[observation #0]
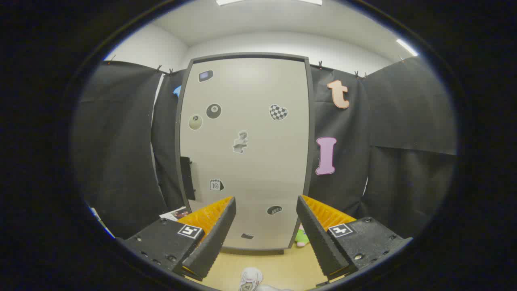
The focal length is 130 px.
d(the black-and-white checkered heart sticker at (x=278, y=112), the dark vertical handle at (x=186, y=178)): 0.335 meters
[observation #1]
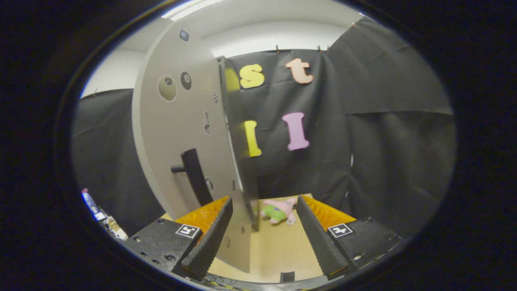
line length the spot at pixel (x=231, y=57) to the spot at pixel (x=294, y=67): 0.589 meters
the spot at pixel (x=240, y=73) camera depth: 0.934 meters
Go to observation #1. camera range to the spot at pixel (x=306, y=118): 0.945 meters
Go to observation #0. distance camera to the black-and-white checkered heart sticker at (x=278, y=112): 0.326 meters
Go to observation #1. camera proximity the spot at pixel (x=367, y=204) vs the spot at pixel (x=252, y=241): the spot at pixel (x=252, y=241)
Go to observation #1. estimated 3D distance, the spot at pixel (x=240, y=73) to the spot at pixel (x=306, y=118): 0.705 meters
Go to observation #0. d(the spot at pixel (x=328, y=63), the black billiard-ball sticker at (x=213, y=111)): 1.254 meters
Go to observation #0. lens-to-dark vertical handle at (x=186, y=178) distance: 0.332 meters
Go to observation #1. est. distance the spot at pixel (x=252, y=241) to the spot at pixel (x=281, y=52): 1.578 meters
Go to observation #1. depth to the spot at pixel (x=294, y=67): 0.862 meters
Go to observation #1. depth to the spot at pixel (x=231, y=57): 0.915 meters
